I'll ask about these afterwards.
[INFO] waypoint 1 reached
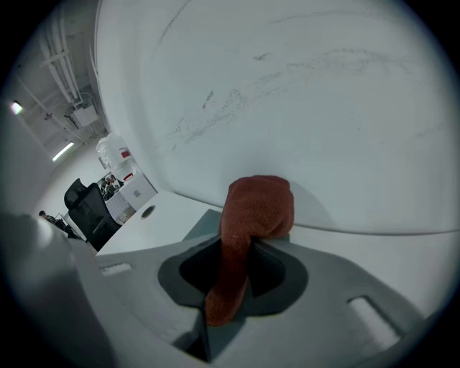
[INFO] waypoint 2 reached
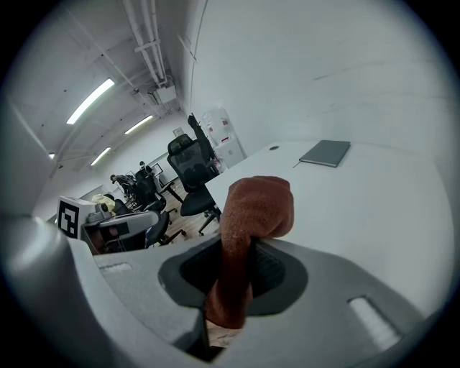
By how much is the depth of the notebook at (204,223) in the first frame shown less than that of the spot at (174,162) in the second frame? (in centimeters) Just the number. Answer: 116.4
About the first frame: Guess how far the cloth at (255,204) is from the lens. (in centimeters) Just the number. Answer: 10.1
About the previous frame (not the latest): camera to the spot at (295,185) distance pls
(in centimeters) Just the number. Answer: 10.4
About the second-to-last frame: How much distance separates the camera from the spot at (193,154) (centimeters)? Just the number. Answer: 18.4
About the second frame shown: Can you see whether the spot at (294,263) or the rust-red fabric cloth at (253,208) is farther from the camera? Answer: rust-red fabric cloth at (253,208)
